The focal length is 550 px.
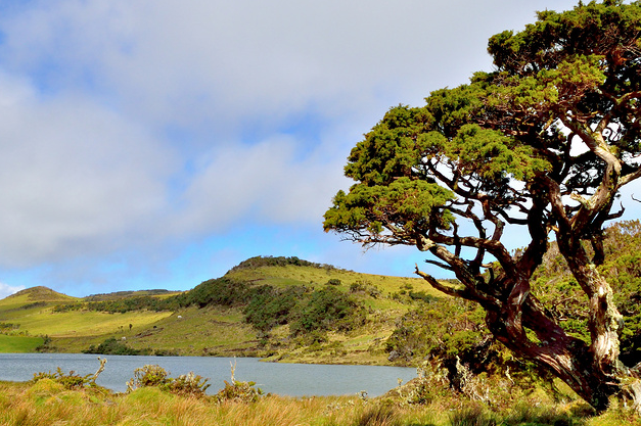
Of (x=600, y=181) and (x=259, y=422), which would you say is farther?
(x=600, y=181)

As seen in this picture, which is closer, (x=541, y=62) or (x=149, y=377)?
(x=541, y=62)

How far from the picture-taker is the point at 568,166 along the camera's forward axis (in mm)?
14346

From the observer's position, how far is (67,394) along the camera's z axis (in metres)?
15.1

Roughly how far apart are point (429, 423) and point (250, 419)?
4.69m

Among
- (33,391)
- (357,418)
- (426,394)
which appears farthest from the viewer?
(426,394)

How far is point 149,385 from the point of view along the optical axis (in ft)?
76.2

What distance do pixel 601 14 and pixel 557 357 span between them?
25.8 ft

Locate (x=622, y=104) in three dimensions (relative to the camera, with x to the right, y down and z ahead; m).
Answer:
(6.75, -2.46, 13.36)

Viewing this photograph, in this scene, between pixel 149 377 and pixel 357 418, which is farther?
pixel 149 377

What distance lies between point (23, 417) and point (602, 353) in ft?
39.9

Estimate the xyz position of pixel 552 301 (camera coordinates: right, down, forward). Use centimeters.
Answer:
(916, 357, 2336)

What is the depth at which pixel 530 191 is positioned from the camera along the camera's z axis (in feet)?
44.6

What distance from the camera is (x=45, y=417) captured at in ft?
34.2

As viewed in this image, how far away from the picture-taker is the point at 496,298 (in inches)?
547

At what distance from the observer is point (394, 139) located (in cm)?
1249

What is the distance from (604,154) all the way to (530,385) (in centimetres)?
1206

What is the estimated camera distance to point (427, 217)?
1112 cm

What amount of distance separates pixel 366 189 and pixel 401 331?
5364 cm

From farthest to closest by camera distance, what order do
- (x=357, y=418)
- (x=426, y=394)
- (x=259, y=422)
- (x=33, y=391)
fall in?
1. (x=426, y=394)
2. (x=33, y=391)
3. (x=357, y=418)
4. (x=259, y=422)

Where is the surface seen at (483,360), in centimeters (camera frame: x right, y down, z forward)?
(604, 559, 2177)

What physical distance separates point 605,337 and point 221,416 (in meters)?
8.75

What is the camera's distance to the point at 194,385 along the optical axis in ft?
77.4
